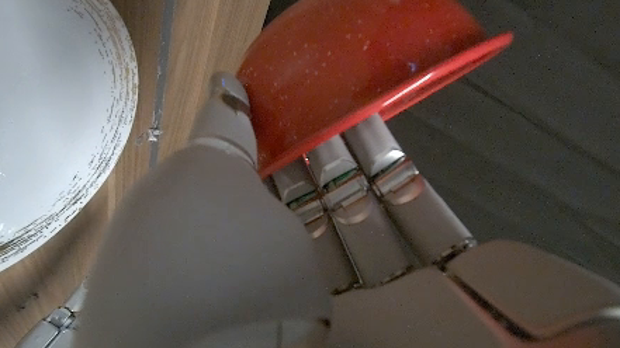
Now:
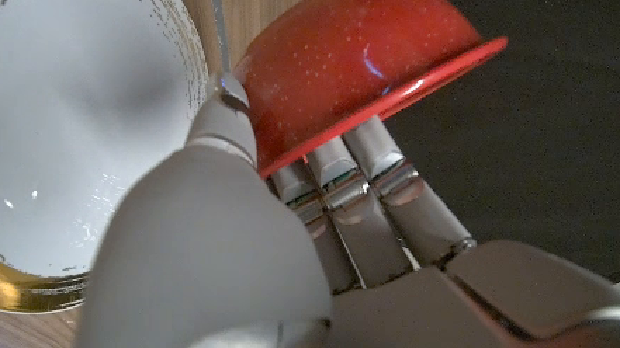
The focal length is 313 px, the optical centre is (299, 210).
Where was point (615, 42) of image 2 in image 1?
[473, 181]
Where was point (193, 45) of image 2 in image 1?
[128, 69]
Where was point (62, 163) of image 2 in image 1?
out of view
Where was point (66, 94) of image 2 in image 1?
out of view
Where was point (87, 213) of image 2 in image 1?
out of view
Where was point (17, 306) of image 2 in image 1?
out of view
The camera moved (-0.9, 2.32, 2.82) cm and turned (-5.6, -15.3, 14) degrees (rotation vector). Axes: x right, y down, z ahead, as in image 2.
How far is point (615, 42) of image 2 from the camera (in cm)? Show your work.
Match in image 1: (473, 181)
Lens distortion: small, but non-square pixels can throw off triangulation
Estimated depth ≈ 45.2 cm
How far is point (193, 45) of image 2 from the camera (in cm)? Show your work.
Match in image 1: (128, 69)
Lens distortion: small, but non-square pixels can throw off triangulation
Estimated depth ≈ 30.0 cm
